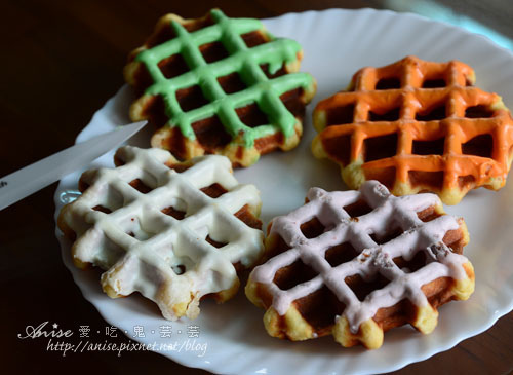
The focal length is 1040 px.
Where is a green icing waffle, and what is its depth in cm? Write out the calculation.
Pixel: (213, 87)
Edge pixels: (133, 61), (306, 102)
Span in pixels = √((306 - 133)² + (102 - 61)²) = 178 px
Physical span ≈ 9.5 cm
Distance from the camera = focal length × physical span / span in pixels = 1040 × 9.5 / 178 = 55.5 cm
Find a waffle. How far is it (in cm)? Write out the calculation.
Pixel: (359, 265)
Edge pixels: (246, 288), (466, 242)
Span in pixels = √((466 - 246)² + (288 - 242)²) = 225 px
Physical span ≈ 10.0 cm
Distance from the camera = focal length × physical span / span in pixels = 1040 × 10.0 / 225 = 46.2 cm
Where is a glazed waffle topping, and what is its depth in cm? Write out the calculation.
Pixel: (365, 249)
Edge pixels: (254, 269), (464, 257)
Span in pixels = √((464 - 254)² + (269 - 257)²) = 210 px
Physical span ≈ 9.4 cm
Distance from the camera = focal length × physical span / span in pixels = 1040 × 9.4 / 210 = 46.6 cm
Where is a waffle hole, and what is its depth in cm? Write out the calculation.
Pixel: (317, 312)
Edge pixels: (296, 306), (344, 309)
Span in pixels = √((344 - 296)² + (309 - 306)²) = 48 px
Physical span ≈ 2.1 cm
Distance from the camera = focal length × physical span / span in pixels = 1040 × 2.1 / 48 = 45.5 cm
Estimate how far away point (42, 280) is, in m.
0.525
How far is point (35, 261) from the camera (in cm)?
53.7
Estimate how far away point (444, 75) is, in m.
0.547
